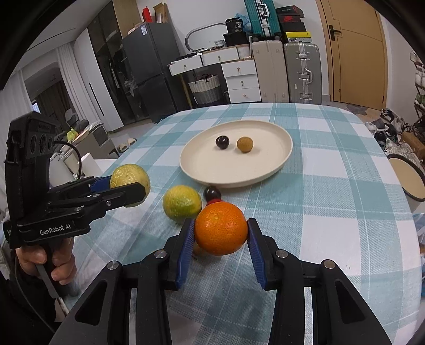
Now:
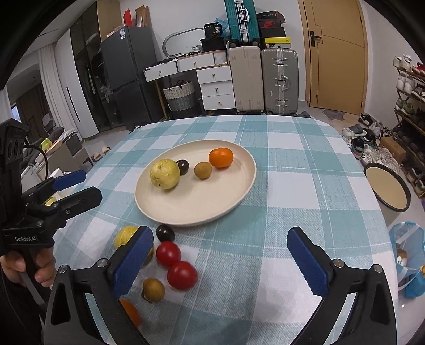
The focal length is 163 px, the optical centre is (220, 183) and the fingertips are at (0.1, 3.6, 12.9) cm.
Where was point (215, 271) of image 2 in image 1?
[261, 226]
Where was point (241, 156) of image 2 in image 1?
[277, 133]
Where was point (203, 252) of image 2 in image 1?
[249, 210]
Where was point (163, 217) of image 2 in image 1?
[211, 178]
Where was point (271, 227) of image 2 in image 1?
[308, 190]
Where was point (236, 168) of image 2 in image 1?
[274, 142]
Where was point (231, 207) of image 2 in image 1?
[272, 171]
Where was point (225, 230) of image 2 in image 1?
[268, 192]
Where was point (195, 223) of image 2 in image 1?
[241, 182]
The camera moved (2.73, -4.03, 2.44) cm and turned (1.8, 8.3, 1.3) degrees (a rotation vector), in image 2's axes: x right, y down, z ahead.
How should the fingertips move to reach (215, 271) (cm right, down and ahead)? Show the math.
Same point in image 1: (261, 226)
Lens distortion: too large to triangulate
Estimated depth ≈ 15.7 cm
Right of the camera ≈ -0.5 cm
Down from the camera ≈ 9.4 cm
From the fingertips = (right, down, depth) - fingertips = (-0.5, 9.4, 15.7) - (0.1, 3.6, 12.9) = (-0.6, 5.8, 2.8) cm
Would the fingertips close on that exact spot? no
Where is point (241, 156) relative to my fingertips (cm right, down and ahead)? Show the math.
Same point in image 1: (277, 133)
Lens distortion: too large to triangulate
Estimated depth ≈ 27.5 cm
Right of the camera = (x - centre x) · depth / focal length = (241 - 220) · 27.5 / 163 = 3.5 cm
Down from the camera = (y - centre y) · depth / focal length = (156 - 183) · 27.5 / 163 = -4.6 cm
From the fingertips = (right, down, depth) - fingertips = (3.5, -4.6, 27.5) - (0.1, 3.6, 12.9) = (3.4, -8.2, 14.6) cm
Would the fingertips close on that exact spot? no
